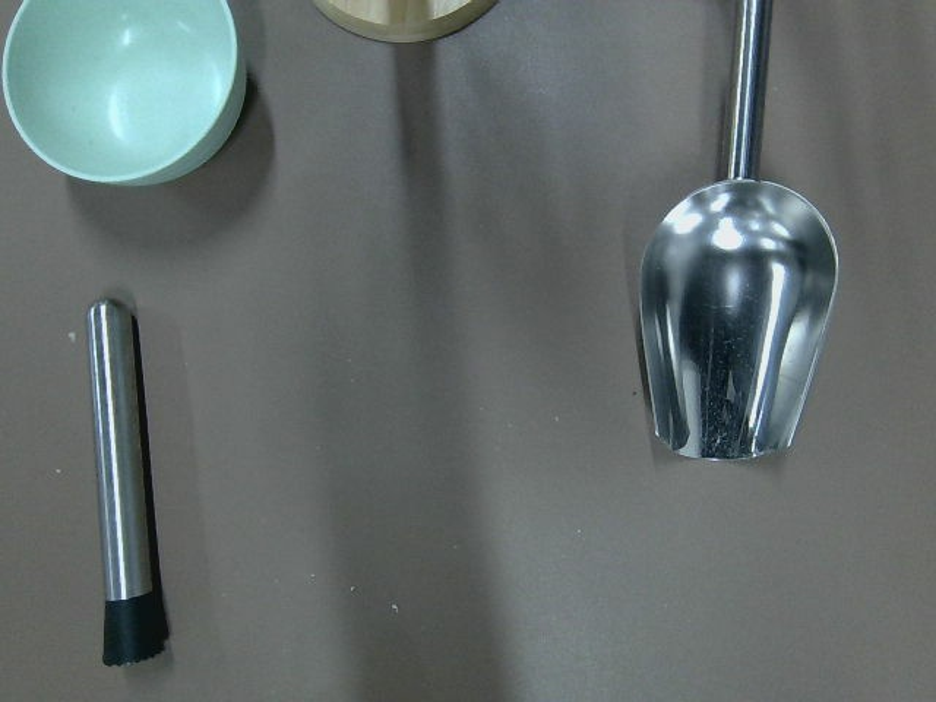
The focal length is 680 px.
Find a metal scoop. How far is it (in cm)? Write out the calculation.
Position in the image: (739, 271)
Endpoints: (668, 214), (835, 253)
Apparent size = √((835 − 668)² + (253 − 214)²) = 171 px
True size ≈ 8.2 cm
Depth = focal length × true size / apparent size = 680 × 8.2 / 171 = 32.6 cm
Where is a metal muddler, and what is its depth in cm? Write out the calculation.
Position in the image: (135, 617)
Endpoints: (119, 304), (135, 660)
Apparent size = √((135 − 119)² + (660 − 304)²) = 356 px
True size ≈ 20.2 cm
Depth = focal length × true size / apparent size = 680 × 20.2 / 356 = 38.6 cm
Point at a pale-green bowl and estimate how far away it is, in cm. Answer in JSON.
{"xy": [125, 88], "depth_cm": 40.9}
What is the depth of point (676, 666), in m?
0.37
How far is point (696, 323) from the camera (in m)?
0.35
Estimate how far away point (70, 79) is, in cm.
39.5
